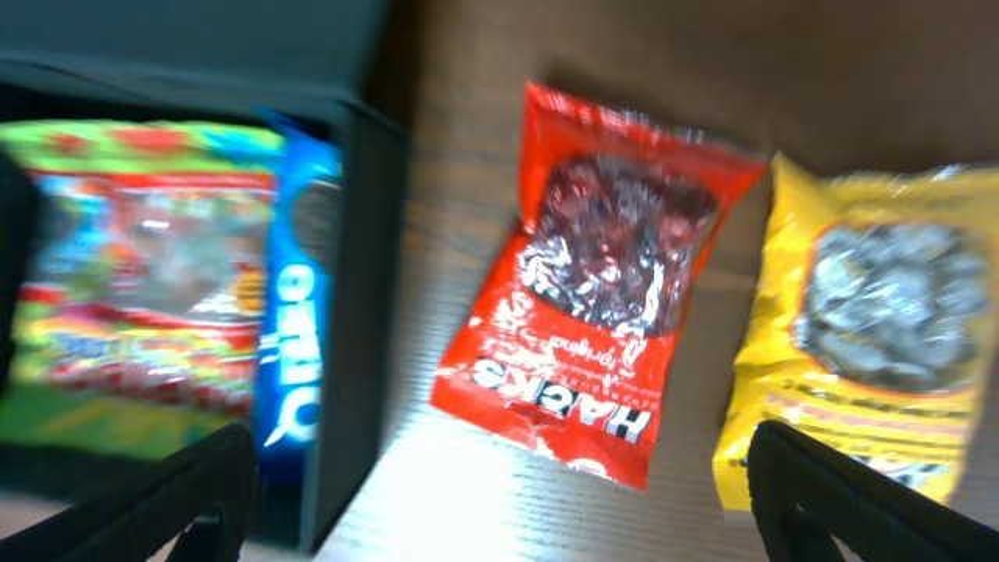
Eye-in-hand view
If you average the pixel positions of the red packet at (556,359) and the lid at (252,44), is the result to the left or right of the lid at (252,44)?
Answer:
right
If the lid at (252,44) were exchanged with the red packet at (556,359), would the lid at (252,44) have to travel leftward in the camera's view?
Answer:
no
